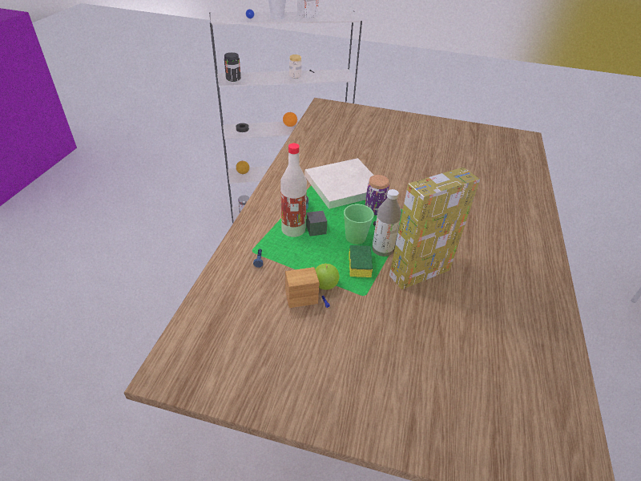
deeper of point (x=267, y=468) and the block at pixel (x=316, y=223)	Point (x=267, y=468)
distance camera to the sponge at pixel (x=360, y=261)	1.30 m
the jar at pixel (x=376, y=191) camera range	1.45 m
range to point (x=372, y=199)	1.47 m
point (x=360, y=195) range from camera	1.56 m
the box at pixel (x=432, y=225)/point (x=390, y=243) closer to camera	The box at pixel (x=432, y=225)
